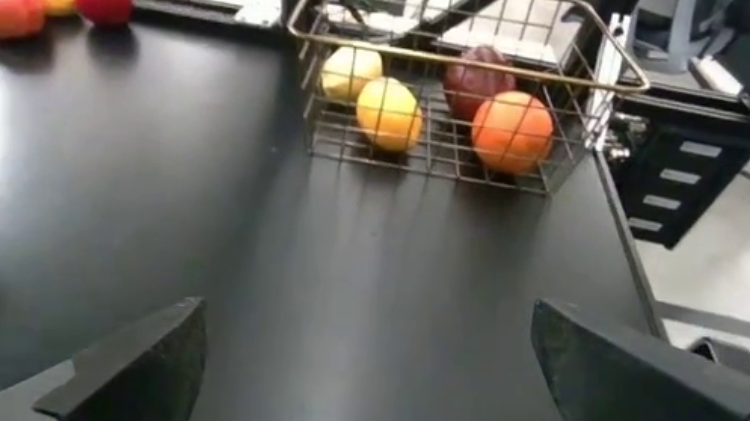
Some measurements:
Name the side of the yellow fruit near (387, 110) where the orange-yellow fruit near (512, 121) isn't, left or right. Answer: Left.
Cutting a strip off one side of this photo to lose the yellow fruit near (387, 110) but keep the orange-yellow fruit near (512, 121), which side should I cut, left or right? Answer: Left.
